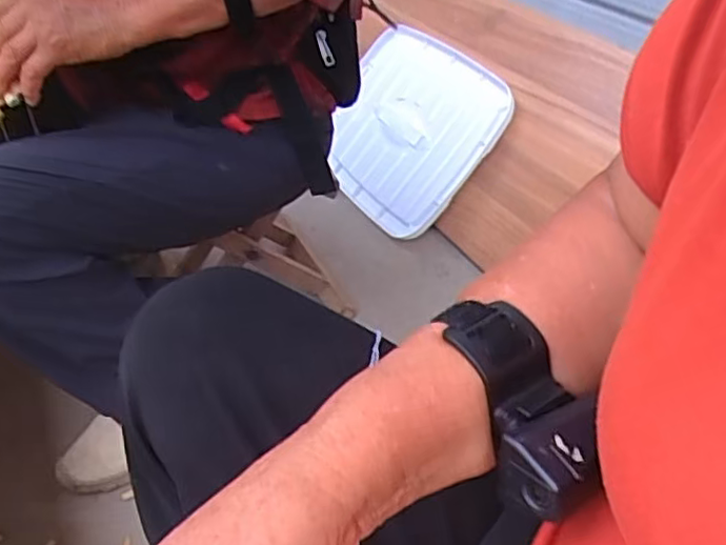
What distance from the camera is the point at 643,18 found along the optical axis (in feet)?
3.021

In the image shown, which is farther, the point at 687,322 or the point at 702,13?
the point at 702,13

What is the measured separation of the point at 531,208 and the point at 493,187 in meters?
0.082

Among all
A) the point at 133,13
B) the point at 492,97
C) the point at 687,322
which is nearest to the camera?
the point at 687,322

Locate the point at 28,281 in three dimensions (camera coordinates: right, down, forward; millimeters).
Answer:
(-300, 8, 597)

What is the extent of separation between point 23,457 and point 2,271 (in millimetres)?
365

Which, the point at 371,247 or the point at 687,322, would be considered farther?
the point at 371,247

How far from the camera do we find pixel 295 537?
22.1 centimetres

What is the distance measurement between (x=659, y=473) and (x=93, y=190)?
56.4cm

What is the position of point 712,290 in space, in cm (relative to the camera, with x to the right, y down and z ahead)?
(9.5, 0.5, 18.0)

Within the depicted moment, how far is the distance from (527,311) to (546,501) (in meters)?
0.083

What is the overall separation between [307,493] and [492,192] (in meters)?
0.883

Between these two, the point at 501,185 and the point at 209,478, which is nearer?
the point at 209,478

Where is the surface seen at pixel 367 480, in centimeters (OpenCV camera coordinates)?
(0.2, 7.6, 24.3)

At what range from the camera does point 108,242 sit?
0.651 m

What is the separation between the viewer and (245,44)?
643 mm

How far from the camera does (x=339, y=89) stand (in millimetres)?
787

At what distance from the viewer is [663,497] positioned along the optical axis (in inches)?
7.15

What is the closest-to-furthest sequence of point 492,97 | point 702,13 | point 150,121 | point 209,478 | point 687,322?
point 687,322
point 702,13
point 209,478
point 150,121
point 492,97

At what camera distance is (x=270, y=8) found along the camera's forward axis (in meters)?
0.593

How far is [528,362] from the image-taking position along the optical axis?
0.927 ft

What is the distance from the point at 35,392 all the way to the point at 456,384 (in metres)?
0.747

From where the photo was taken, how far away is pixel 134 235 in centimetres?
66.8
